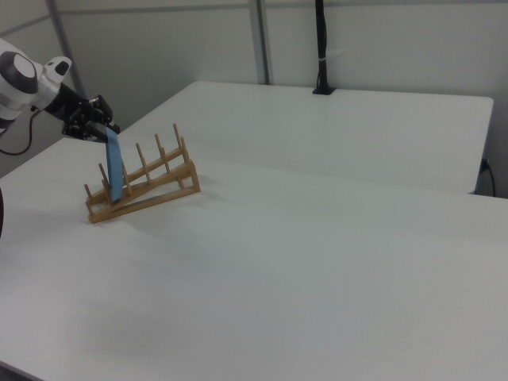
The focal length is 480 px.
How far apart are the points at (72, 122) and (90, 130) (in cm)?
5.4
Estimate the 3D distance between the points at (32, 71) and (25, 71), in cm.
2.1
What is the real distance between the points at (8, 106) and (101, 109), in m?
0.232
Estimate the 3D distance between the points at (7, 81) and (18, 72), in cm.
2.8
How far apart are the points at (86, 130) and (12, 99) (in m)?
0.247
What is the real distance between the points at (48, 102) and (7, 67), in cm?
14.7
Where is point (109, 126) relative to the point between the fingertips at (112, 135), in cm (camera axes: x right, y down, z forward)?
0.3, -1.7, -3.8
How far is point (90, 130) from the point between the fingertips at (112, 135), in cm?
5.3
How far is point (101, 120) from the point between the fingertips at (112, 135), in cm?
6.6
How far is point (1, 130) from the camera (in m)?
0.979
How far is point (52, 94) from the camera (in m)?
1.056
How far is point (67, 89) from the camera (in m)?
1.094
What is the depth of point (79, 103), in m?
1.111
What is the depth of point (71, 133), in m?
1.176
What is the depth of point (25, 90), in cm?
93.6
